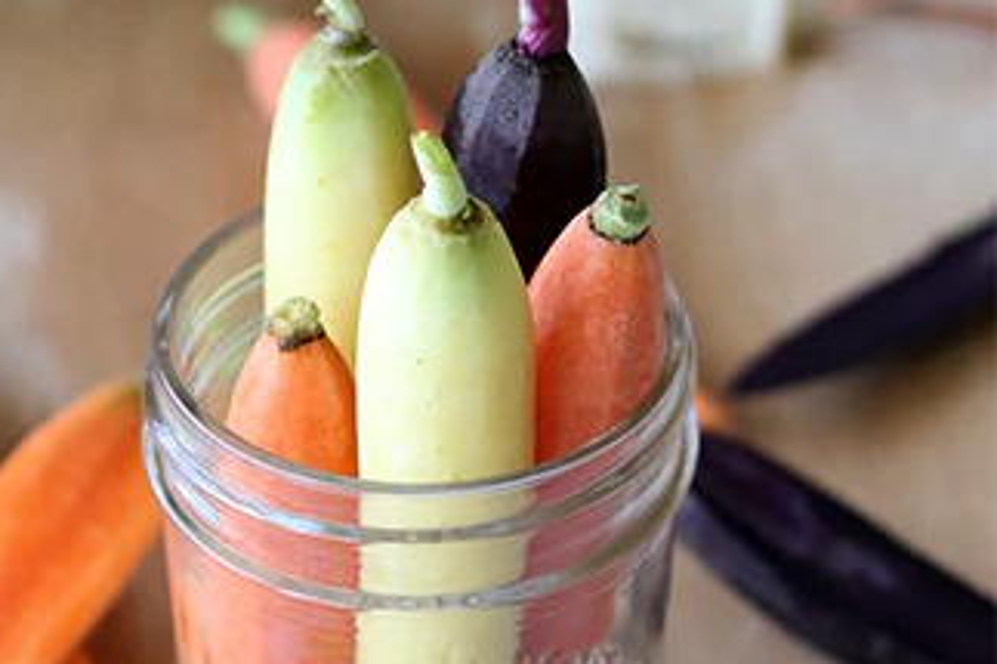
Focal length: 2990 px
How far does the pale green carrot at (439, 437) lie from the point of view of this shot?
About 383 mm.
Can you tell how far the jar rim at (294, 474) is from the camera?
About 392 mm.
What's the as-the-crow-flies distance from the jar rim at (294, 474) to the pale green carrot at (439, 437)?
About 21 mm.
Camera distance of the spot at pixel (220, 554)?
About 415 mm.
Tell me how far into the scene the spot at pixel (38, 585) sits, measured from the camera.
About 502 mm.
I want to know how far the spot at pixel (430, 251) is from the spot at pixel (609, 622).
About 81 mm.
How far back from the lens is the spot at pixel (609, 622)?
About 427 mm.
